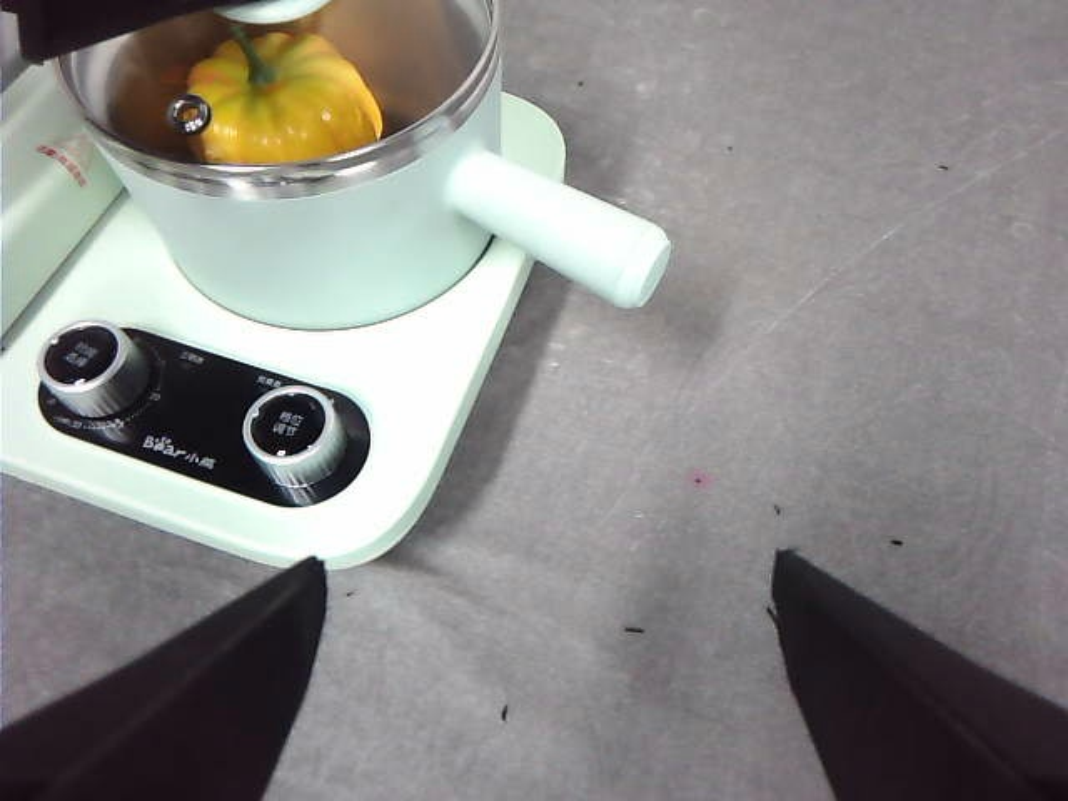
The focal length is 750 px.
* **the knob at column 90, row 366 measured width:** 4 centimetres
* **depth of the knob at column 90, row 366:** 28 centimetres
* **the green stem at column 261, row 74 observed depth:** 31 centimetres
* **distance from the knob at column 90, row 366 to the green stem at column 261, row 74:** 14 centimetres
